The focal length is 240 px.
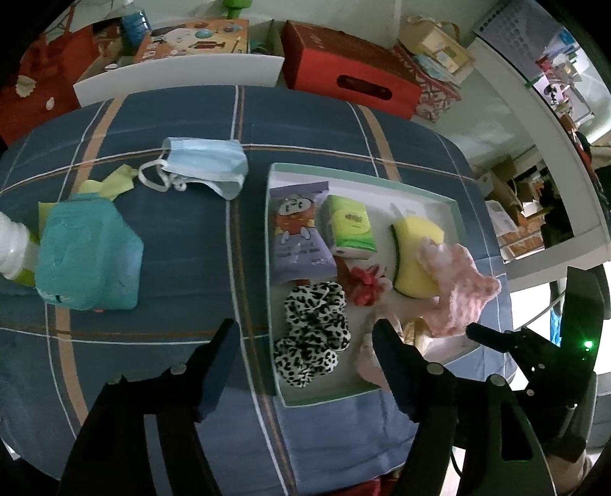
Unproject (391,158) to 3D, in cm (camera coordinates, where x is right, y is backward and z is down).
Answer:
(14.2, -33.5, -16.8)

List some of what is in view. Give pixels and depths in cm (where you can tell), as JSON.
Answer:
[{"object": "teal bottle", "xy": [86, 255]}, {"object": "face mask", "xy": [202, 166], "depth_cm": 20.7}, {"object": "tray", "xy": [328, 398], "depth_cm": 19.3}]

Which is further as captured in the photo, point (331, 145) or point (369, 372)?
point (331, 145)

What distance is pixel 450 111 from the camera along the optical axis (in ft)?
2.47

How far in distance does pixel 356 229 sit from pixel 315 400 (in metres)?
0.17

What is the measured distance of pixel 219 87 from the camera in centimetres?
27.9

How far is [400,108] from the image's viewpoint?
47.0cm

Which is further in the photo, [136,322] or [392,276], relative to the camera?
[392,276]

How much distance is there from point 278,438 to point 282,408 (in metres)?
0.04

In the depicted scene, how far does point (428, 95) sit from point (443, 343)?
2.196 ft

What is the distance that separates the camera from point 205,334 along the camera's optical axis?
194 millimetres

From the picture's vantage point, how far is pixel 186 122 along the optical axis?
9.59 inches

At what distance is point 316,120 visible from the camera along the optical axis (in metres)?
0.31

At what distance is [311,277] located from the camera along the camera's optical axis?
0.21 m

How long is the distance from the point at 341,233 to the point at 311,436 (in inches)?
8.28

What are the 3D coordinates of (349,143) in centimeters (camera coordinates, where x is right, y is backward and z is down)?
(6.9, -31.5, -17.9)

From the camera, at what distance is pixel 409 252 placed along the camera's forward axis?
10.03 inches

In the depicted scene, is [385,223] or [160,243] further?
[385,223]
